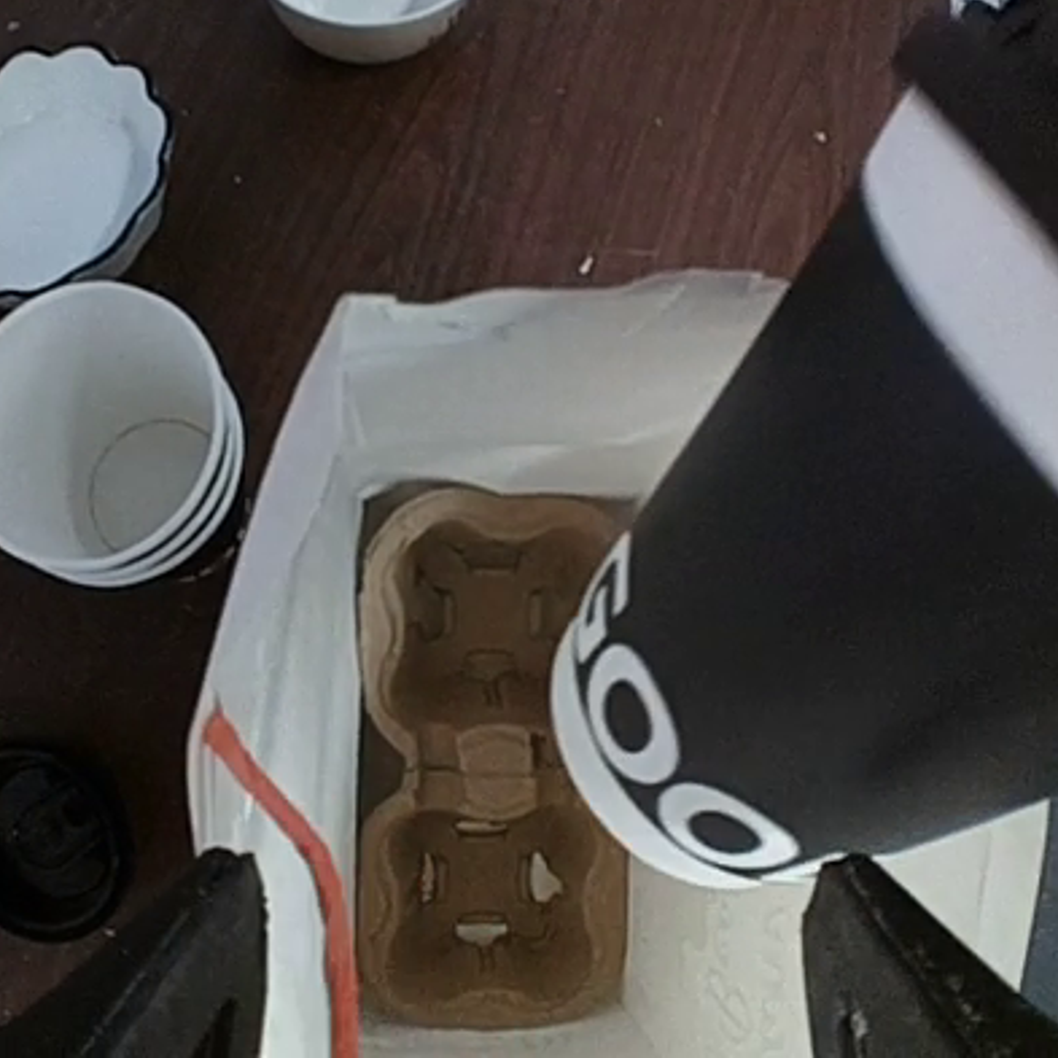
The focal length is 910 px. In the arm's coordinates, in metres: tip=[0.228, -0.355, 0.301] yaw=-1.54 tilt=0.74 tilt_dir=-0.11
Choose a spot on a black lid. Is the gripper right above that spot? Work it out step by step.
Black lid: pixel (33, 827)
Going straight down, the gripper lands at: (453, 768)
Error right in the image ≈ -0.182 m
Error up in the image ≈ -0.038 m
Image right, in the arm's axes = (cos(yaw), sin(yaw)) = (cos(-1.54), sin(-1.54)) = (0.031, -1.000)
Image up, in the arm's axes = (-sin(yaw), cos(yaw)) = (1.000, 0.031)
Move = error right · image right + error up · image up = -0.182 · (0.031, -1.000) + (-0.038) · (1.000, 0.031) = (-0.044, 0.181) m
Goal = tip + move = (0.228, -0.355) + (-0.044, 0.181) = (0.184, -0.174) m
Length of the move = √((-0.044)² + 0.181²) = 0.186 m
Lined up (within 0.02 m)? 0.186 ≥ 0.02, so no
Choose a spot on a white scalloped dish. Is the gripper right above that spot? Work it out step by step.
White scalloped dish: pixel (33, 195)
Going straight down, the gripper lands at: (453, 768)
Error right in the image ≈ -0.219 m
Error up in the image ≈ 0.257 m
Image right, in the arm's axes = (cos(yaw), sin(yaw)) = (cos(-1.54), sin(-1.54)) = (0.031, -1.000)
Image up, in the arm's axes = (-sin(yaw), cos(yaw)) = (1.000, 0.031)
Move = error right · image right + error up · image up = -0.219 · (0.031, -1.000) + 0.257 · (1.000, 0.031) = (0.250, 0.227) m
Goal = tip + move = (0.228, -0.355) + (0.250, 0.227) = (0.478, -0.128) m
Length of the move = √(0.250² + 0.227²) = 0.338 m
Lined up (within 0.02 m)? 0.338 ≥ 0.02, so no
